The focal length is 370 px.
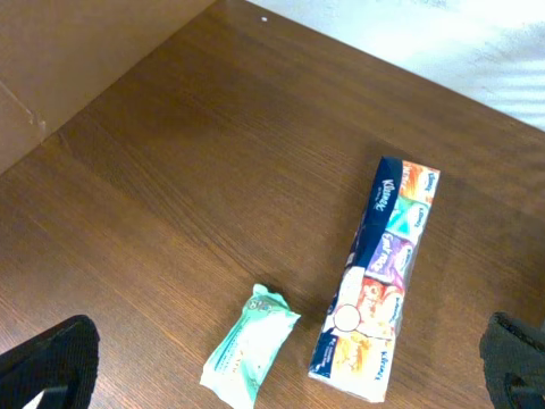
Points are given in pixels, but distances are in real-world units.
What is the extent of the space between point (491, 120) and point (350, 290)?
0.363 meters

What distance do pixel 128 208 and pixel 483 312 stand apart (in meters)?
0.464

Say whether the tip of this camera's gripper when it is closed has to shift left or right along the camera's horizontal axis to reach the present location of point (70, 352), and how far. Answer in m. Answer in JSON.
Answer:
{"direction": "left", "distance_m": 0.048}

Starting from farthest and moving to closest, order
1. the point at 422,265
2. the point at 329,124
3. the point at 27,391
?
the point at 329,124 > the point at 422,265 > the point at 27,391

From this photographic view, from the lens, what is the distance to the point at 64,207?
0.523m

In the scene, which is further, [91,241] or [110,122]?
[110,122]

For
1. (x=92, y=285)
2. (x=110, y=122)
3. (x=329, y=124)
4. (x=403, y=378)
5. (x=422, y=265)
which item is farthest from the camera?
(x=110, y=122)

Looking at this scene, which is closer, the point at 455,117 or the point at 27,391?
the point at 27,391

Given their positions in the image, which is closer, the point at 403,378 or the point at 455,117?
the point at 403,378

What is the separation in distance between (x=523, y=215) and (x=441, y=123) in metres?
0.175

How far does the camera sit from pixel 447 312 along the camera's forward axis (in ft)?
1.337

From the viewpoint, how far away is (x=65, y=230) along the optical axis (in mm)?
507

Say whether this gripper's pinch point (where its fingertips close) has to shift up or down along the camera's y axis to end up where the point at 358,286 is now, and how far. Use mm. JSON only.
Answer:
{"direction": "down", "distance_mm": 50}

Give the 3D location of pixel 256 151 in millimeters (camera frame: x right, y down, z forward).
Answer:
(-23, -76, 538)

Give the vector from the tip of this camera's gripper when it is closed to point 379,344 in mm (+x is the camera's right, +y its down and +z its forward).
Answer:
(96, 101, 251)

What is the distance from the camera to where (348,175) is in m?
0.505

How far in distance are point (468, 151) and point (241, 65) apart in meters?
0.386

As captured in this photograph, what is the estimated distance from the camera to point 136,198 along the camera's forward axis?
1.704ft

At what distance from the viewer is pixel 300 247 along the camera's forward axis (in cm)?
46.3

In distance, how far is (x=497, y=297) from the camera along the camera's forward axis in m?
0.410

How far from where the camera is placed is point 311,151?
1.736ft

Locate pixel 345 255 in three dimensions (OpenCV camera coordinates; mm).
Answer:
(92, 63, 452)

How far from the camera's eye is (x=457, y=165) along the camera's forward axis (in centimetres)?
49.7

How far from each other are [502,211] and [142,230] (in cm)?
47.2

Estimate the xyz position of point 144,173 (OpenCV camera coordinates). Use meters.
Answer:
(-0.179, -0.044, 0.538)

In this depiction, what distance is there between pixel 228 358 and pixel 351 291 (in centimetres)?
13.9

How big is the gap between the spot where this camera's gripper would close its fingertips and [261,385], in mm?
339
